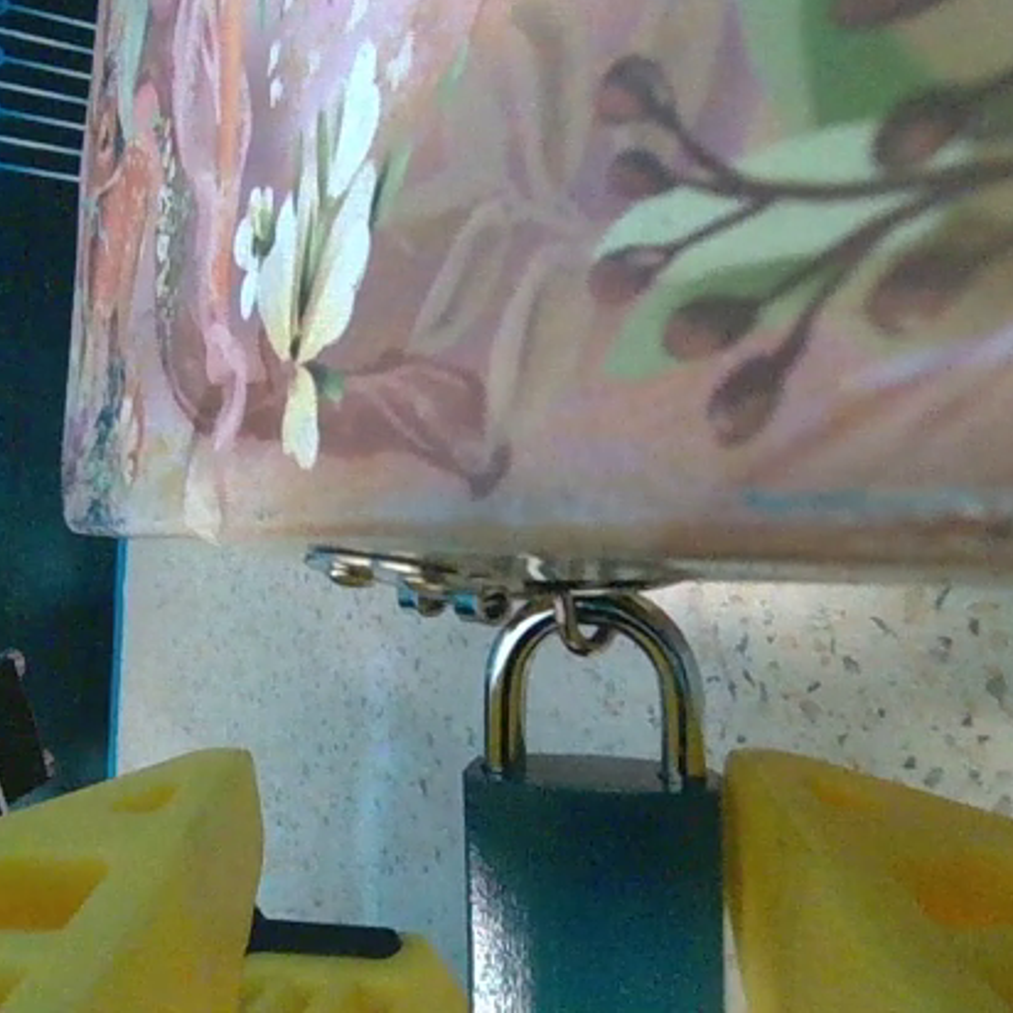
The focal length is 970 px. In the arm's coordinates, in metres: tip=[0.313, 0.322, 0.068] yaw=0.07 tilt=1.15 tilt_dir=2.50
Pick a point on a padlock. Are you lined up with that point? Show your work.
Padlock: at (596, 854)
Spot straight below the gripper: (494, 789)
Offset right in the picture ≈ 0.009 m
Offset up in the picture ≈ -0.005 m
Picture right, in the arm's axes = (cos(yaw), sin(yaw)) = (cos(0.07), sin(0.07)) = (0.998, 0.070)
Picture up, in the arm's axes = (-sin(yaw), cos(yaw)) = (-0.070, 0.998)
Move = offset right * picture right + offset up * picture up = 0.009 * (0.998, 0.070) + (-0.005) * (-0.070, 0.998) = (0.009, -0.004) m
New position = tip + move = (0.313, 0.322) + (0.009, -0.004) = (0.322, 0.318) m
Length of the move = sqrt(0.009^2 + (-0.004)^2) = 0.010 m
Lined up (within 0.02 m)? 0.010 < 0.02, so yes
